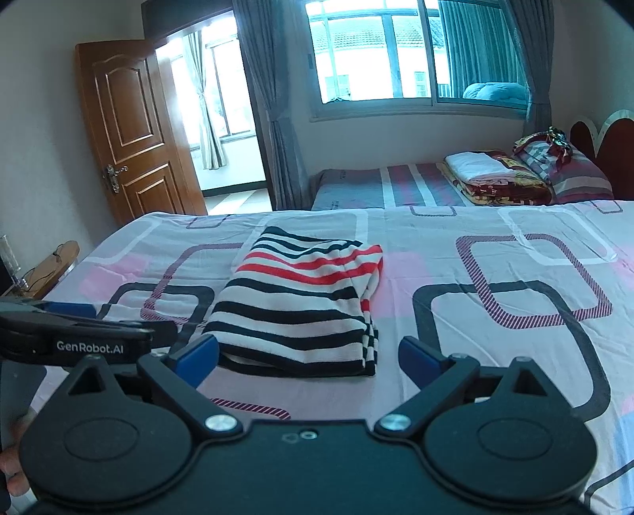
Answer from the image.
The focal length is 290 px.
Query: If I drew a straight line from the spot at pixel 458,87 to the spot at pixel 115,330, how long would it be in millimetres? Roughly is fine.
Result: 3535
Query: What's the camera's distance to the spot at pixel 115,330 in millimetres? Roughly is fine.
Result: 136
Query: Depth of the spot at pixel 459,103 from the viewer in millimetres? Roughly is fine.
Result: 1612
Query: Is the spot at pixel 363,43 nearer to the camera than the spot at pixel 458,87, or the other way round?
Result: spot at pixel 363,43
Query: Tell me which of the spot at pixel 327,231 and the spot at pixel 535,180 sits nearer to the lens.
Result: spot at pixel 327,231
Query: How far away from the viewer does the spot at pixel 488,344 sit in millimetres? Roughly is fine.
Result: 309
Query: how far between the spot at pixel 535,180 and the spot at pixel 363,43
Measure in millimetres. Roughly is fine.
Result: 1450
